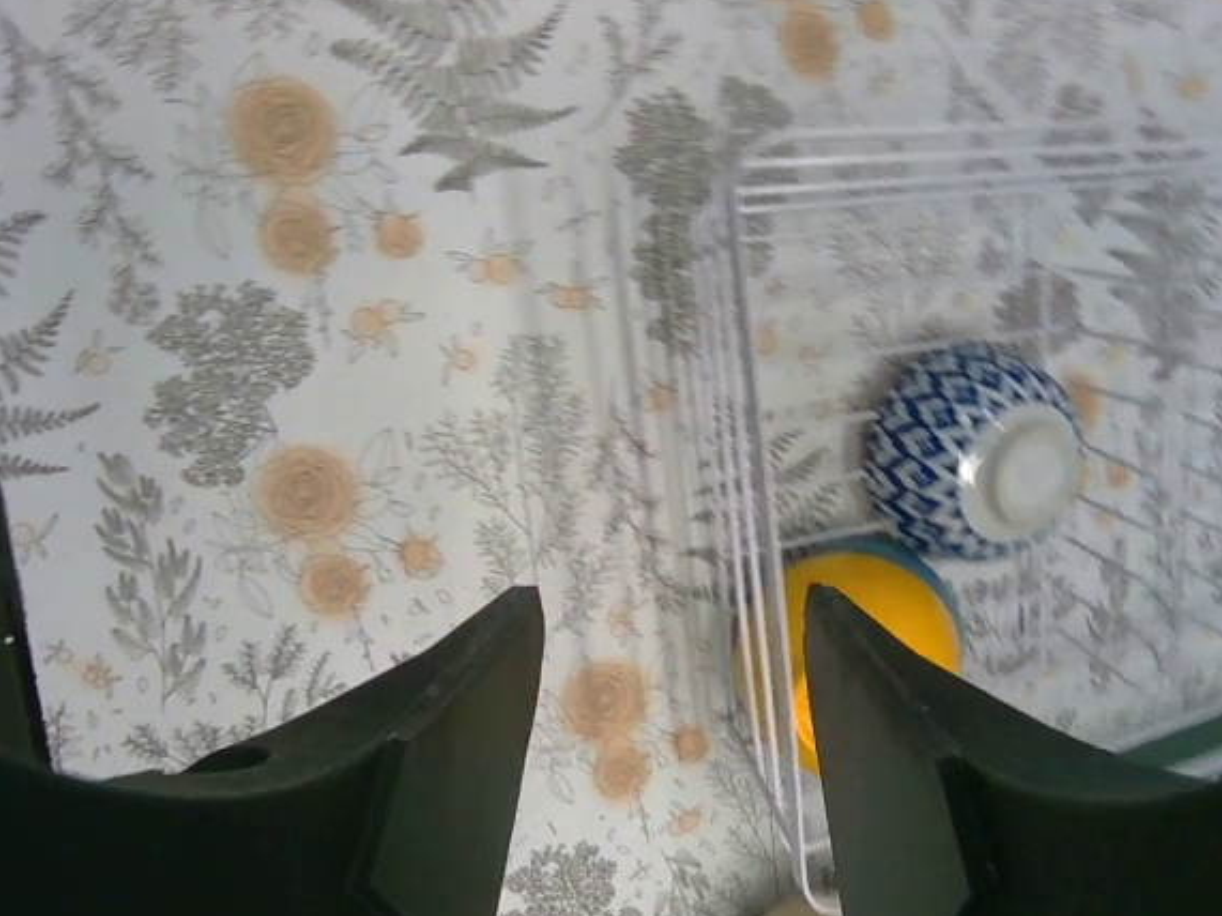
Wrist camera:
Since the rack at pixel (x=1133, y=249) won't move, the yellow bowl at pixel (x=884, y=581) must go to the right in the image to meet it.
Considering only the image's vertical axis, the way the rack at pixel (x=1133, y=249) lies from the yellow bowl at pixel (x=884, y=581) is up.
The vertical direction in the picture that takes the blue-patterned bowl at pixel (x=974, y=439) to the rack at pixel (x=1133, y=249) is up.
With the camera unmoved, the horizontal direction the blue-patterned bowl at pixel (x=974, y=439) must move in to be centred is left.
